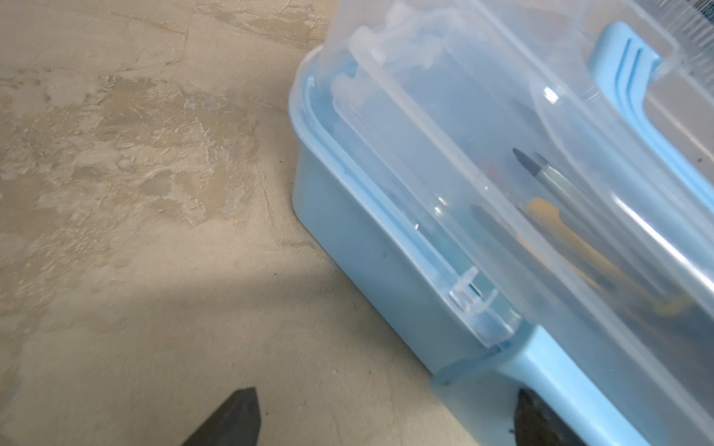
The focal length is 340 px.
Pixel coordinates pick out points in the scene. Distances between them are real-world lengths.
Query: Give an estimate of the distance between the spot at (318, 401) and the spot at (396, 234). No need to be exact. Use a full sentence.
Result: distance from the spot at (318, 401) to the spot at (396, 234) is roughly 3 inches
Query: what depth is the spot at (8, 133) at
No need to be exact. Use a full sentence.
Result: From where the picture was taken, the spot at (8, 133) is about 6 inches away.
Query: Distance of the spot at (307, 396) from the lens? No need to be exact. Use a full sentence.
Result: In camera coordinates, the spot at (307, 396) has a depth of 6 inches.
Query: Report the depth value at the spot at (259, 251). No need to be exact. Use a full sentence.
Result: The spot at (259, 251) sits 7 inches from the camera.
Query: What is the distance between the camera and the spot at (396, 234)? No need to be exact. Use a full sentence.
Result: From the lens, the spot at (396, 234) is about 4 inches away.
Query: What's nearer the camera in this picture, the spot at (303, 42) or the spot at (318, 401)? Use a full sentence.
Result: Between the spot at (318, 401) and the spot at (303, 42), the nearer to the camera turns out to be the spot at (318, 401).
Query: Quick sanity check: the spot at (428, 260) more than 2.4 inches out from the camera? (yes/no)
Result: Yes.
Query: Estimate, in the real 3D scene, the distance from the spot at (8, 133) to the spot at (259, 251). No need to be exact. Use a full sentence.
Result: In the real scene, the spot at (8, 133) and the spot at (259, 251) are separated by 5 inches, point to point.
